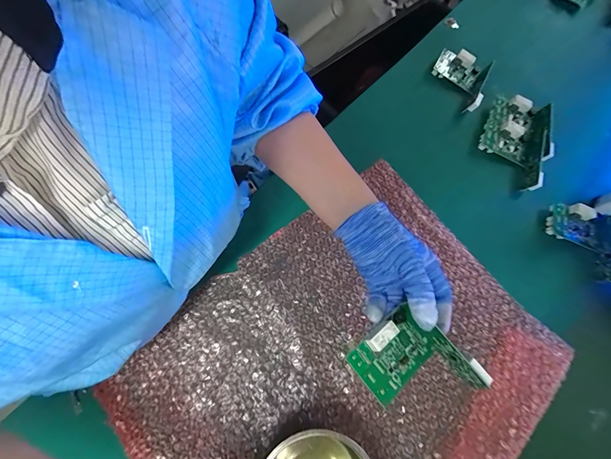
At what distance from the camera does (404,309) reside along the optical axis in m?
0.31

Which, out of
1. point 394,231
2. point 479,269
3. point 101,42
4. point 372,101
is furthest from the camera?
point 372,101

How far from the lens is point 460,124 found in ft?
1.72

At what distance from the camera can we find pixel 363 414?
0.37 meters

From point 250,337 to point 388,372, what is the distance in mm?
177

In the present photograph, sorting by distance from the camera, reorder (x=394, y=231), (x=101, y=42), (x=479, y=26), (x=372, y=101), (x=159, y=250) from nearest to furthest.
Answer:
(x=101, y=42) → (x=159, y=250) → (x=394, y=231) → (x=372, y=101) → (x=479, y=26)

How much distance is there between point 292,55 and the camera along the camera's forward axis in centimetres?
32.0

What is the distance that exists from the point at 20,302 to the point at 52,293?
1.4 cm

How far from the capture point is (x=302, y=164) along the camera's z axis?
345 millimetres

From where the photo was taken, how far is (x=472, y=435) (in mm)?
353

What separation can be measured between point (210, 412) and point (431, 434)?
0.26m

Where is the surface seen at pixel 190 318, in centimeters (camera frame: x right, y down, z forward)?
(-14.5, 11.2, 39.3)

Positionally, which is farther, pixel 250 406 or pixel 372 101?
pixel 372 101

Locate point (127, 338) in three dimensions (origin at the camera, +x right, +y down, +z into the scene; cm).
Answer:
(-14.8, 9.1, 25.9)

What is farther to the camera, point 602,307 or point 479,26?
point 479,26

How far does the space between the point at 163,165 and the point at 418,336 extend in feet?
0.91

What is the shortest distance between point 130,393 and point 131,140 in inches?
12.92

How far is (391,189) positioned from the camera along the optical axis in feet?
1.54

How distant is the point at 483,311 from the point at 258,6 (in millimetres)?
435

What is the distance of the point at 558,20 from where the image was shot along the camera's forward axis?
0.63 m

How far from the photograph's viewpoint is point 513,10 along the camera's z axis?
753mm

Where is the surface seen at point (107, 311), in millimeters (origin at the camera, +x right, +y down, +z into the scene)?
(-134, 55, 210)
